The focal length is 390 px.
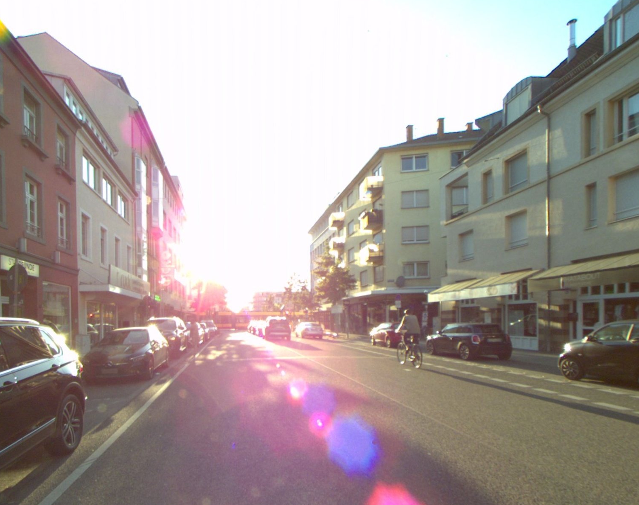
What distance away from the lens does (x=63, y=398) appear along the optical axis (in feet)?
12.9

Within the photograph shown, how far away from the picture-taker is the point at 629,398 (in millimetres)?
9138

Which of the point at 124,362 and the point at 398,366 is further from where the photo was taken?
the point at 398,366

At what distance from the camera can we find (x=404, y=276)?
35280 mm

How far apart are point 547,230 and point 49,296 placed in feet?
69.0

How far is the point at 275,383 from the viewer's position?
938 centimetres

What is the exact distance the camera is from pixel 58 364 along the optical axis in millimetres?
4115

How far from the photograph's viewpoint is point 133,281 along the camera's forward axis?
63.6ft

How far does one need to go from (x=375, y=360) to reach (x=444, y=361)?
2.93 meters

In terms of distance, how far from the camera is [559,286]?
15.9m

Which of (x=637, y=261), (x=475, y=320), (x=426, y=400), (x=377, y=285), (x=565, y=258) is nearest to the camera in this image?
(x=426, y=400)

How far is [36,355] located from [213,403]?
157 inches

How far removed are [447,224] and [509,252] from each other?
601 centimetres

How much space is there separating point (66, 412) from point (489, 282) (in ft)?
66.1

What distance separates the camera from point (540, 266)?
61.7 ft

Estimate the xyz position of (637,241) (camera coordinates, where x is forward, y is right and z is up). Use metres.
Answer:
(14.97, 10.20, 0.15)

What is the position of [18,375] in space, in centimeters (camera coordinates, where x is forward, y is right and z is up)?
(326, -301, -119)

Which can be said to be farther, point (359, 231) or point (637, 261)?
point (359, 231)

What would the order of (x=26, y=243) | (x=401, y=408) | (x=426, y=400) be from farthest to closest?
(x=26, y=243), (x=426, y=400), (x=401, y=408)

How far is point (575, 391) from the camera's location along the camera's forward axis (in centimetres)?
973

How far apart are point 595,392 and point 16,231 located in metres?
16.0

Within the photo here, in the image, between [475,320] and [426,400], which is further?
[475,320]

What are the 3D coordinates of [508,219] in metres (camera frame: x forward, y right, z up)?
(21.29, 8.89, 1.38)
